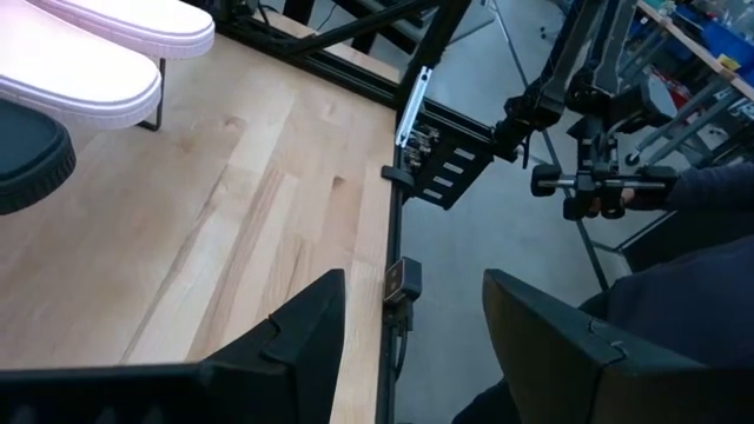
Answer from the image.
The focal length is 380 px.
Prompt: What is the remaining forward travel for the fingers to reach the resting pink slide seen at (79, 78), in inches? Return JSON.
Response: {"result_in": 7.7}

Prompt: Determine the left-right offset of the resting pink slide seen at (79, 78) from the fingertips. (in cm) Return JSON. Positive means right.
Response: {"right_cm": -23.1}

